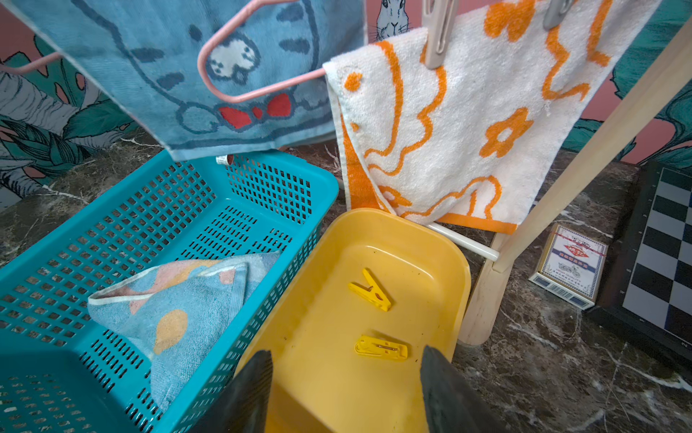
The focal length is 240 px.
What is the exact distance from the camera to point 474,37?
16.5cm

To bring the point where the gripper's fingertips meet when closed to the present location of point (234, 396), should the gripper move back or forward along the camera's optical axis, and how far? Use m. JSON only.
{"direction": "back", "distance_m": 0.027}

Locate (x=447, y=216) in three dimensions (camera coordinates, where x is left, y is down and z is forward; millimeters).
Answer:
(-140, -8, 323)

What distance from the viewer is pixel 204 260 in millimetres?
328

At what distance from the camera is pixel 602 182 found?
38.1cm

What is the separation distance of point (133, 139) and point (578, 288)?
835mm

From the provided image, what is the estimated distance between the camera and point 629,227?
301 mm

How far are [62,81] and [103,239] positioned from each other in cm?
43.1

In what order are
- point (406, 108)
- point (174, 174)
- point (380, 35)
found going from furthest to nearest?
point (380, 35) > point (174, 174) > point (406, 108)

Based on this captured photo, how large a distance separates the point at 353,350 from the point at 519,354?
0.18 meters

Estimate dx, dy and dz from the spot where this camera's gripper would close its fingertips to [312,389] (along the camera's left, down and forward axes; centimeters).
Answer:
(3.3, 11.2, 15.8)

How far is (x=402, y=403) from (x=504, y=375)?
0.11 meters

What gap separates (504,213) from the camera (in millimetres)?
296

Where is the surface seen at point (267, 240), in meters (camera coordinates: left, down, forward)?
(0.112, 0.026, 0.362)

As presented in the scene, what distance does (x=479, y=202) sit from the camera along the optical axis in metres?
0.30

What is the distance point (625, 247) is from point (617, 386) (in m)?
0.15

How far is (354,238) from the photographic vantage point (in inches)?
13.12

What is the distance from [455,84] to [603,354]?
306 mm

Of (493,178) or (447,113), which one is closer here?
(447,113)

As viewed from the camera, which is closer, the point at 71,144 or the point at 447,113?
the point at 447,113

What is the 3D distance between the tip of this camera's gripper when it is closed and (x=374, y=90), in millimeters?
158

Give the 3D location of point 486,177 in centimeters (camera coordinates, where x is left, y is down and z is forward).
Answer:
(-16.4, -4.8, 27.7)

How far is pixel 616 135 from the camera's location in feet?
0.51

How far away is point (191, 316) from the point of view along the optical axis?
0.839 feet

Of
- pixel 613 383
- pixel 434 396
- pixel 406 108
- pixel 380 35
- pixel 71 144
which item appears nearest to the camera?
pixel 434 396

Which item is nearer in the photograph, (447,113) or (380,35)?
(447,113)

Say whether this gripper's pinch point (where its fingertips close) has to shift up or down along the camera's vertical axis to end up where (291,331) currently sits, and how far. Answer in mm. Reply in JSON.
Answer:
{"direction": "down", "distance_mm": 65}
